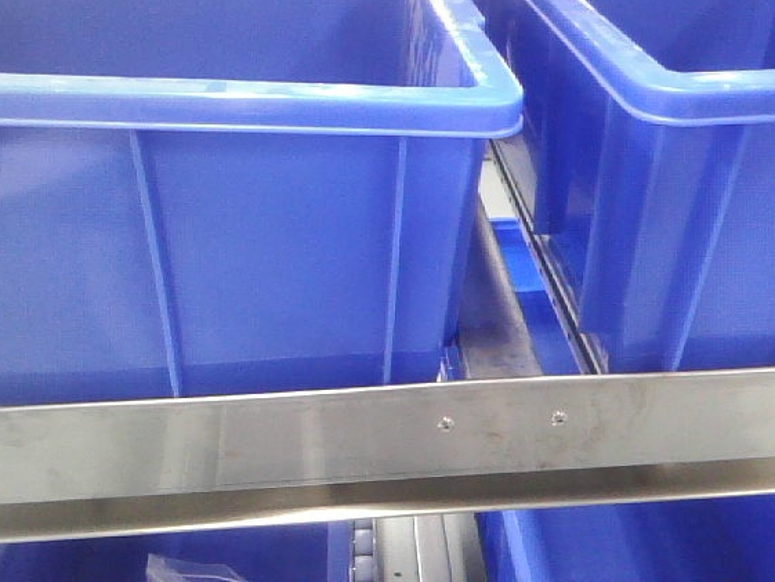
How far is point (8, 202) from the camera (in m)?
0.269
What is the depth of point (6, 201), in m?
0.268
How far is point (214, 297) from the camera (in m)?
0.307
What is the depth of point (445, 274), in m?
0.311
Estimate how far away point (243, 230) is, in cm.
29.0
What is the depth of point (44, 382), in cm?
32.5
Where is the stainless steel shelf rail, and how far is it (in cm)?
(120, 466), 34.3 cm
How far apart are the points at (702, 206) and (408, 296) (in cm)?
13.6
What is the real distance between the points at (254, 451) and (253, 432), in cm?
1.4
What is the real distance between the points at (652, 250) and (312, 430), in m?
0.184
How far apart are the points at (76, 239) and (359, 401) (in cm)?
14.6
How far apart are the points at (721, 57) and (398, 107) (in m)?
0.612
